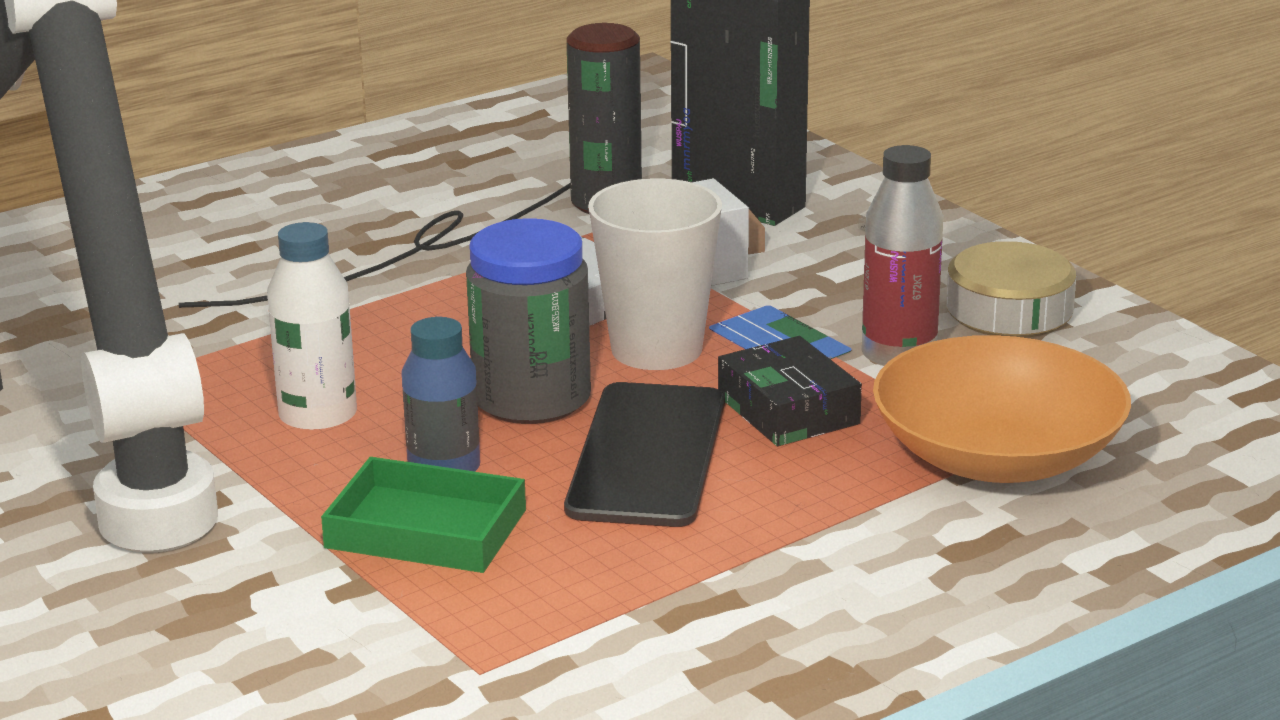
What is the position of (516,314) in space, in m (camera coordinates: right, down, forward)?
(-0.074, -0.027, 1.452)

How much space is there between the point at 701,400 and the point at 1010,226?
228.4 centimetres

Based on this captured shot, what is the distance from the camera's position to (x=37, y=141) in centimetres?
262.0

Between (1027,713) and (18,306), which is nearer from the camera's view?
(1027,713)

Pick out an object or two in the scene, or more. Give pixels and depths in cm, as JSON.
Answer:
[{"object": "tray", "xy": [424, 514], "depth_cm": 139.3}, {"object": "bowl", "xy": [1001, 406], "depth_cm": 149.1}]

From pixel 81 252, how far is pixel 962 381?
540 millimetres

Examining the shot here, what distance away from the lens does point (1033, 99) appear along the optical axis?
164.64 inches

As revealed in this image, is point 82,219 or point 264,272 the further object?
point 264,272

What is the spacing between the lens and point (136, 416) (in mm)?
1330

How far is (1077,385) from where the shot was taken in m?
1.48

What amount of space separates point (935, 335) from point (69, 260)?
62.2 cm

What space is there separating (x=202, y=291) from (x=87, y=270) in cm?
33.4

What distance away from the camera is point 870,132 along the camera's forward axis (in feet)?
13.31

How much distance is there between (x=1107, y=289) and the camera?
1.66 meters

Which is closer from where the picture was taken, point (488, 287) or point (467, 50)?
point (488, 287)

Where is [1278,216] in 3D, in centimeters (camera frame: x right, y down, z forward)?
(98.9, -22.2, 373.0)

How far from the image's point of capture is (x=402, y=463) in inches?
55.49

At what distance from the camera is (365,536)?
1.35m
